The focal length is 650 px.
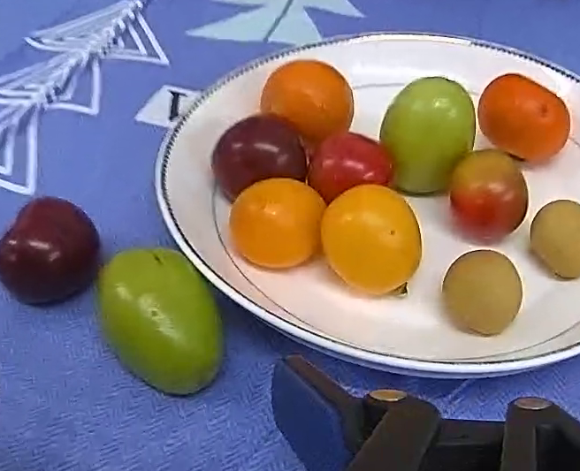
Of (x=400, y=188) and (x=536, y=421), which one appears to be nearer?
(x=536, y=421)

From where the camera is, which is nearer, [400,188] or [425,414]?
[425,414]

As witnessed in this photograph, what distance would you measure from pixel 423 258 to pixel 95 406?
121 millimetres

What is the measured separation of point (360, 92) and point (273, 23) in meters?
0.10

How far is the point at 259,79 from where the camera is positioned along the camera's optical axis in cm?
29.3

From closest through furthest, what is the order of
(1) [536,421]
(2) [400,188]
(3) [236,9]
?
(1) [536,421]
(2) [400,188]
(3) [236,9]

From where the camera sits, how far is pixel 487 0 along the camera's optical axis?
1.286 ft

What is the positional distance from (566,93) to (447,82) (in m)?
0.08

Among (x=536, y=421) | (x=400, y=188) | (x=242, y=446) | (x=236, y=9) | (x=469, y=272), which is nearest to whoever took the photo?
(x=536, y=421)

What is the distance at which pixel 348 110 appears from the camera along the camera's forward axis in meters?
0.27

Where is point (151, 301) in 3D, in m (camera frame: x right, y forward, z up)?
(-0.039, 0.183, -0.019)

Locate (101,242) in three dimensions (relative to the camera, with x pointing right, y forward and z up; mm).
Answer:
(-69, 237, -3)

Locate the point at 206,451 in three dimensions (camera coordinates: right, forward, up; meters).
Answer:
(-0.021, 0.176, -0.060)

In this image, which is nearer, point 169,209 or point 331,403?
point 331,403

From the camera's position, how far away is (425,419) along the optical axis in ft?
0.30

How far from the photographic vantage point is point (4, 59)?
34.7 cm

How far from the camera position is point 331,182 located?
0.764 feet

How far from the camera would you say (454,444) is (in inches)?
3.47

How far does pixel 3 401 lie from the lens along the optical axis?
0.604 ft

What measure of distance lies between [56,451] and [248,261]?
0.09 m

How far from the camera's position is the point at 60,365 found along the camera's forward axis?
0.642ft

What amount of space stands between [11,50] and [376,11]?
0.22 metres
